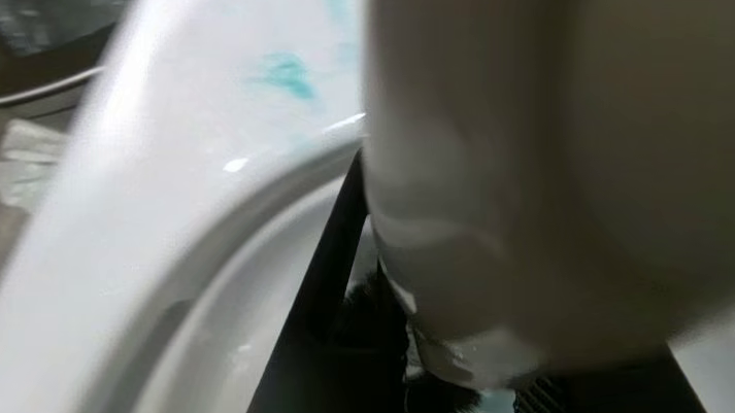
### What's the spatial distance between pixel x=99, y=205 and pixel x=205, y=213? In centimeters, please. Leave out the unit.
3.9

### What's the distance to pixel x=99, y=205 from the camera position? In centimeters, please. Leave out the unit.
24.4

### I'd like to know the distance between pixel x=275, y=173 and pixel x=38, y=401. In centimeters, please. Leave out the unit.
11.5

### Compute the depth of pixel x=93, y=351 in camera coordinates. In centimeters, please. Leave out the unit.
24.1

### Pixel x=117, y=64 to pixel x=93, y=351, how far? In centimeters, please. Leave out the unit.
10.3

